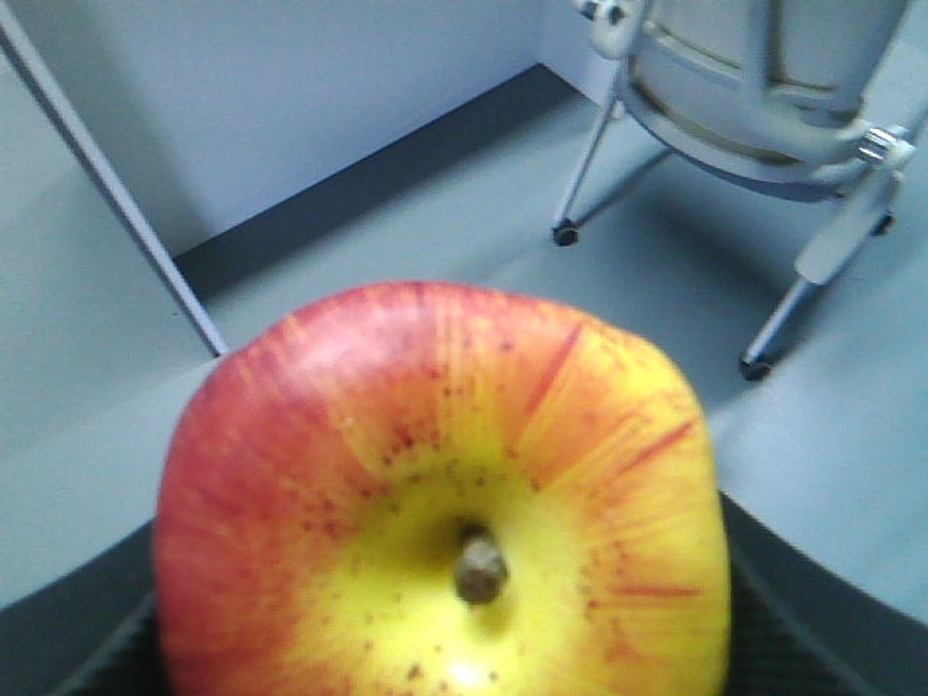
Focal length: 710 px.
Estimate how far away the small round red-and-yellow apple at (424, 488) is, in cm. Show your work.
Real size ~ 6.6 cm
Endpoints: (161, 488), (715, 488)
Size in pixels = 715 - 161 = 554 px
Distance from the camera = focal length * real size / size in pixels = 710 * 6.6 / 554 = 8.5 cm
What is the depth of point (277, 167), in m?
1.670
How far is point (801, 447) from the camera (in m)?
1.306
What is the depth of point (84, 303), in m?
1.585
